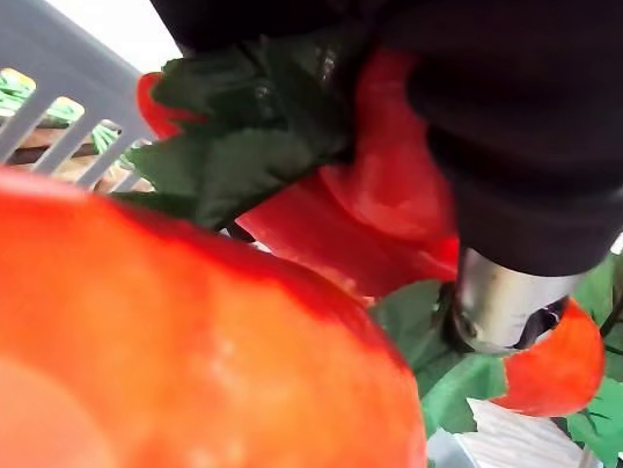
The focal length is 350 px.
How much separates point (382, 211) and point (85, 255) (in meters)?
0.077

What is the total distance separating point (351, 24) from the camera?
0.260ft

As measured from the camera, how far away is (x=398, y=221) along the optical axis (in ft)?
0.313

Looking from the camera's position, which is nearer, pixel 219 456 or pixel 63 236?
pixel 219 456

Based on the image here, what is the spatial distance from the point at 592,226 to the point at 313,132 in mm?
62

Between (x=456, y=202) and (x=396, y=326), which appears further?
(x=396, y=326)

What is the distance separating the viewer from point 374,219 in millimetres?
98

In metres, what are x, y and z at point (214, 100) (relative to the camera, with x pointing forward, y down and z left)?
(0.096, -0.036, 0.026)

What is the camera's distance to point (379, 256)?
11.4cm

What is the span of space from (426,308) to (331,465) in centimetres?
5.1

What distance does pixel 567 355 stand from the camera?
13.6 cm

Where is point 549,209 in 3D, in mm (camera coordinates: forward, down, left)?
(57, -4, -41)

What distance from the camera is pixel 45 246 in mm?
90

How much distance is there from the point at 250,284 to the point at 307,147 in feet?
0.120

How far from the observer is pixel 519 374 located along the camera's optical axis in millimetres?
137

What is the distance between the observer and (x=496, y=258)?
0.072m

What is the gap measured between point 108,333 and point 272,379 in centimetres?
3.1

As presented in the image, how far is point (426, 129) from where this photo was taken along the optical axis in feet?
0.233

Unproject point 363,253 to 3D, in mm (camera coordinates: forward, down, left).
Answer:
(116, 6, -17)
